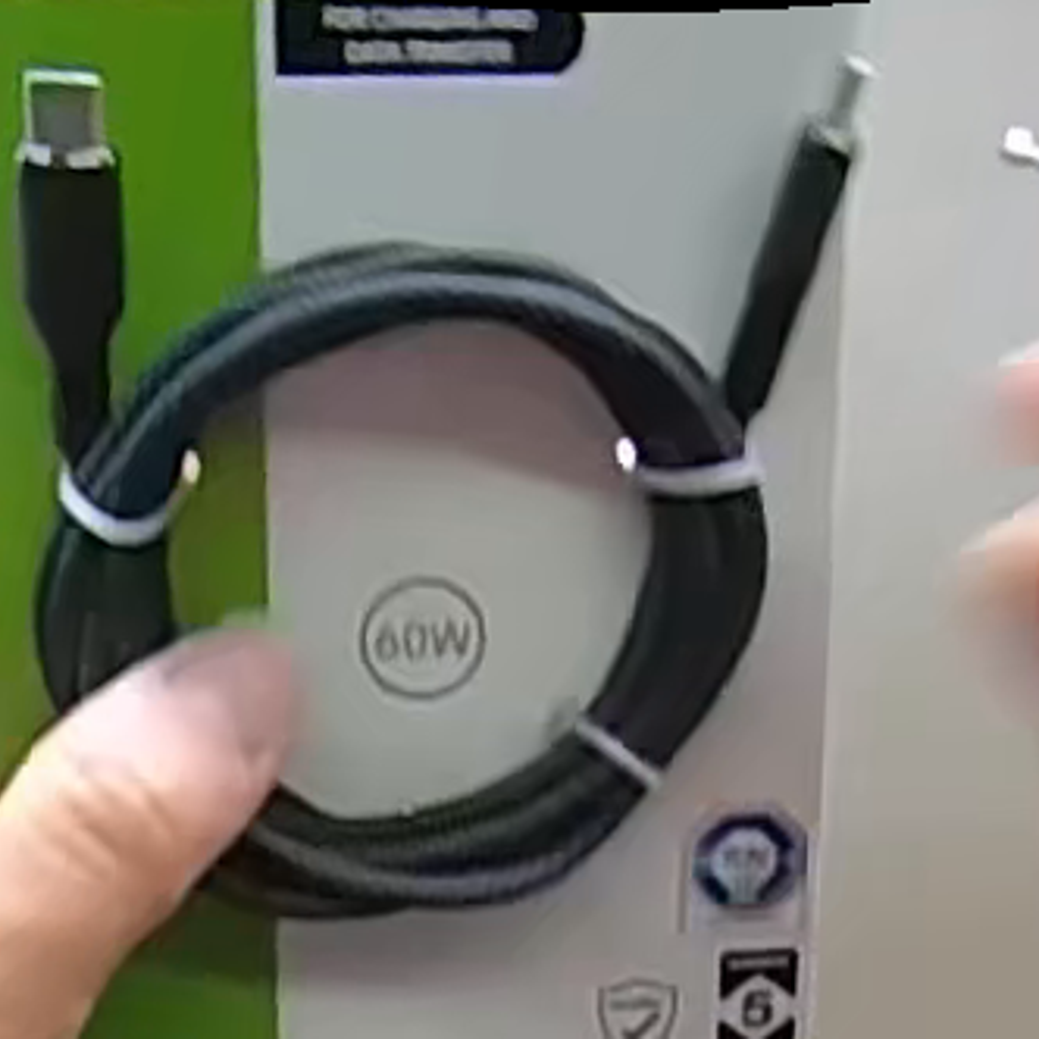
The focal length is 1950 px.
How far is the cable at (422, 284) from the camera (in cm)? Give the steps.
Endpoints: (858, 63), (223, 885)
Actual size ≈ 11.5 cm
Size in pixels = √((858 − 223)² + (885 − 63)²) = 1039 px
Distance from the camera = focal length × actual size ÷ size in pixels = 1950 × 11.5 ÷ 1039 = 21.6 cm
